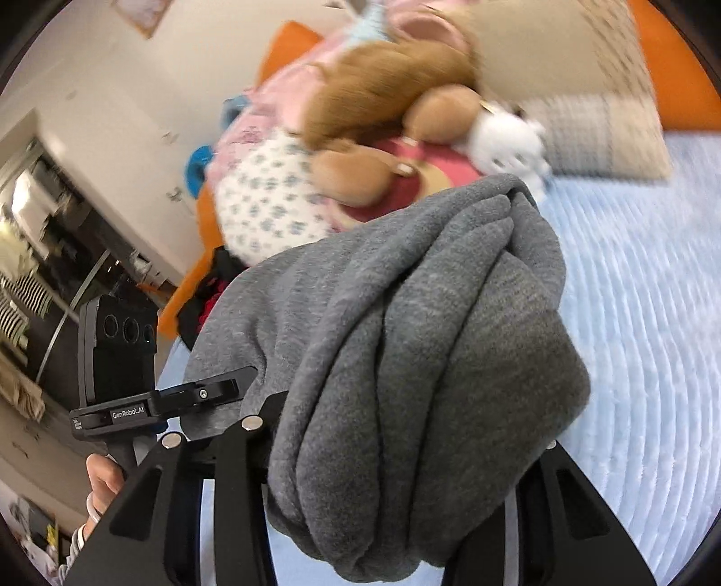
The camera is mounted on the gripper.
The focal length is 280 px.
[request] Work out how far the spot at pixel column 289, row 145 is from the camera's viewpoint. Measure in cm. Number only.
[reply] 57.6
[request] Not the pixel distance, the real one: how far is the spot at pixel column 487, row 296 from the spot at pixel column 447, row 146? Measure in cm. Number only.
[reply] 43.3
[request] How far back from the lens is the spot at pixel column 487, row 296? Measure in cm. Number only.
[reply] 7.3
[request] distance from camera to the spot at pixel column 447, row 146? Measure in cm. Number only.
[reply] 40.2
